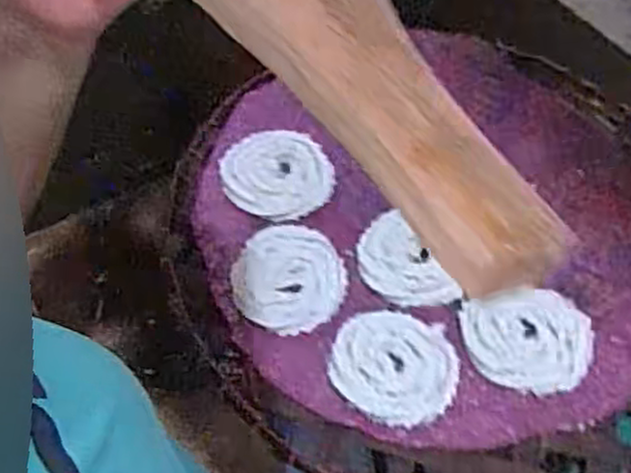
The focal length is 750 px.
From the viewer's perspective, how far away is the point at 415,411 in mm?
452

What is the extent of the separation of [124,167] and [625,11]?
2.133ft

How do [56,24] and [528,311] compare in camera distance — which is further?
[528,311]

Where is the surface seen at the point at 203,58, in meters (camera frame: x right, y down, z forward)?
(-0.087, -0.139, 0.577)

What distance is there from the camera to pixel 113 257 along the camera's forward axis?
0.48m

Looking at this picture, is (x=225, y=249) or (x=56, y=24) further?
(x=225, y=249)

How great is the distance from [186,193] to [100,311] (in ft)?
0.37

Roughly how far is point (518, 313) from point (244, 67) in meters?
0.28

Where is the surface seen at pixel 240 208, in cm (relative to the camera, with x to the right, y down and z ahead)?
(-5.4, -2.0, 52.8)

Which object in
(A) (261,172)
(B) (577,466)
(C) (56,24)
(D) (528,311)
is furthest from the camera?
(A) (261,172)

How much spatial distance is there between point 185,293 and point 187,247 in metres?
0.04

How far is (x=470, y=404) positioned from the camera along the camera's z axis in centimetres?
45.9

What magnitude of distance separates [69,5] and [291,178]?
9.93 inches

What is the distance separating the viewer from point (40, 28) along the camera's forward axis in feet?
1.04

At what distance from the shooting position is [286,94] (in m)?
0.60

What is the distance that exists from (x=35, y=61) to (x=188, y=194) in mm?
210

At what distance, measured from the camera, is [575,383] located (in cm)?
47.2

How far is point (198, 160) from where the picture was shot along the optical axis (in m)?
0.55

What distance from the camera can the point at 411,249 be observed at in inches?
20.34

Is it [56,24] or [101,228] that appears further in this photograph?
[101,228]

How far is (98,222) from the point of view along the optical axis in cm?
49.4

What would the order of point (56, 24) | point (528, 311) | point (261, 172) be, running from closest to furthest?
point (56, 24) → point (528, 311) → point (261, 172)

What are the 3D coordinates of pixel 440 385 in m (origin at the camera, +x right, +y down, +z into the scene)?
(0.076, 0.091, 0.462)
